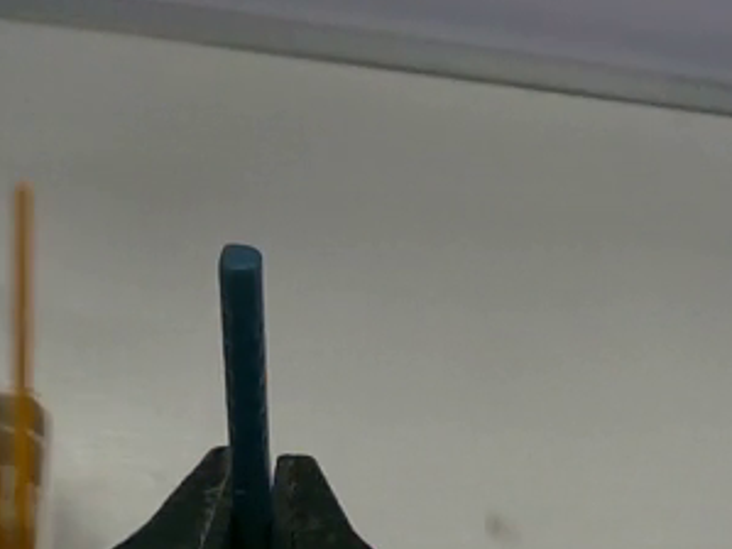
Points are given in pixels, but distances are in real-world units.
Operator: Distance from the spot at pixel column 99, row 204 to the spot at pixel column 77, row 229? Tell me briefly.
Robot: About 0.018 metres.
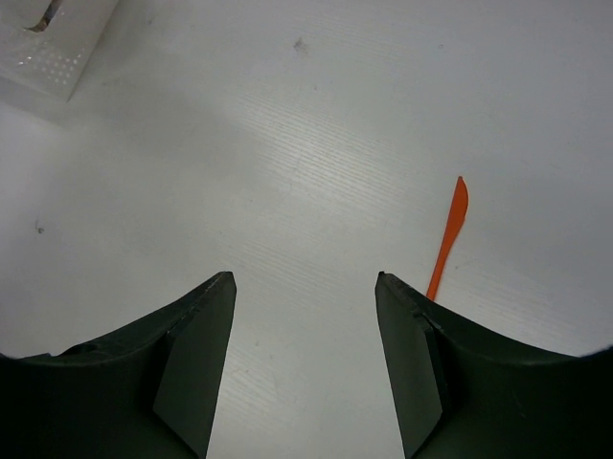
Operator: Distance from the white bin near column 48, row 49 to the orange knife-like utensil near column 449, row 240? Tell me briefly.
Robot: About 0.442 metres.
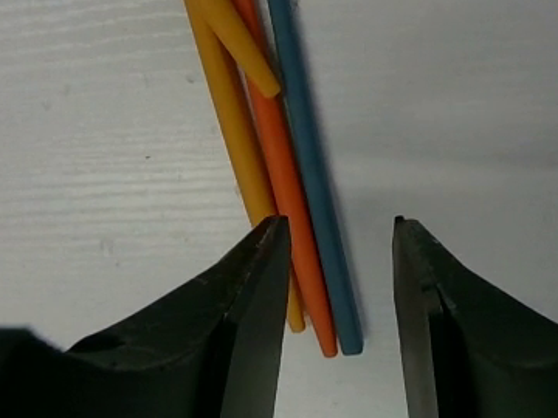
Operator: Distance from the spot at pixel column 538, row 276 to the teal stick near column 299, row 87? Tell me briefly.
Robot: About 0.090 metres.
